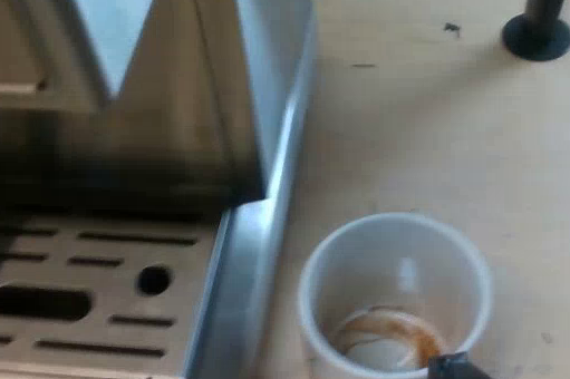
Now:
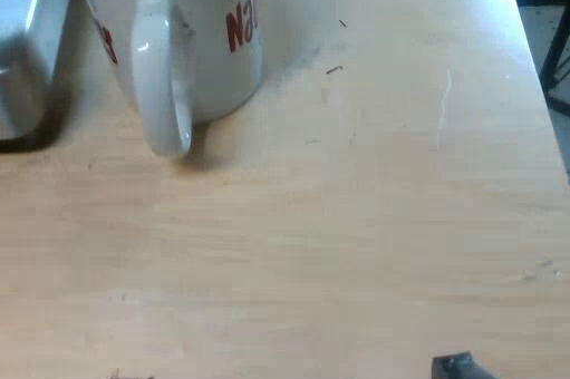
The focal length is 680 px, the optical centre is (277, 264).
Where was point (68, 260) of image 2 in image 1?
out of view
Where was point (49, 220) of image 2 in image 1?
out of view
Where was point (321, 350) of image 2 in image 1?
out of view
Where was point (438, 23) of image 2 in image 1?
out of view
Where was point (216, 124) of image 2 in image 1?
out of view
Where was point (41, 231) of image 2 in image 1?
out of view
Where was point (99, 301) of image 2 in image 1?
out of view
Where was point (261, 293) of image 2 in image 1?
out of view
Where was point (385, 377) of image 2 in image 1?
out of view
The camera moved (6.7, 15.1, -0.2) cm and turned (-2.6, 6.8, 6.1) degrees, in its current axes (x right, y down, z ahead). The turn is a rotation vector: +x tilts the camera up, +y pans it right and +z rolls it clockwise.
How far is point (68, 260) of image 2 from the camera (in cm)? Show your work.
Same point in image 1: out of view, so can't triangulate
Depth ~ 32.7 cm
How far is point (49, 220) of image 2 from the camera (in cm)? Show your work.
Same point in image 1: out of view, so can't triangulate
Depth ~ 33.9 cm
